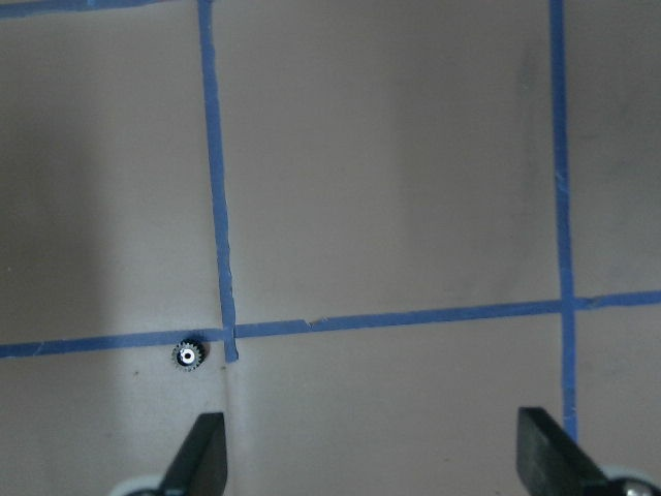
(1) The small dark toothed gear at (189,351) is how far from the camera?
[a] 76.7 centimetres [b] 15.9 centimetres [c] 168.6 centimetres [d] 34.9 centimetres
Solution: [d]
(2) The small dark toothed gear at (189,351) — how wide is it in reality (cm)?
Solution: 2.4 centimetres
